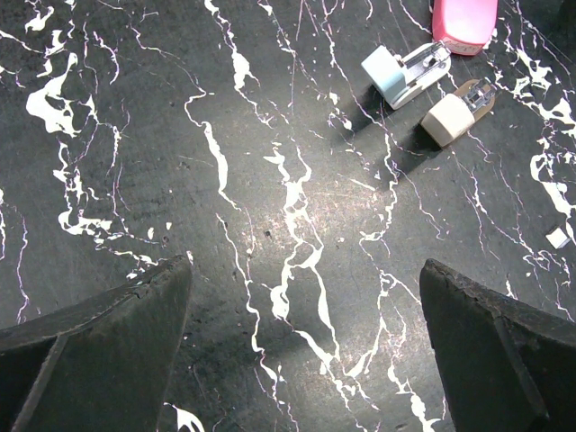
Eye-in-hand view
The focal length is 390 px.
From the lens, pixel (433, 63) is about 0.275 meters away.
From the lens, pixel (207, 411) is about 0.233 meters away.
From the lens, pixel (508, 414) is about 0.080 meters away.
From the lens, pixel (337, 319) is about 0.249 meters away.
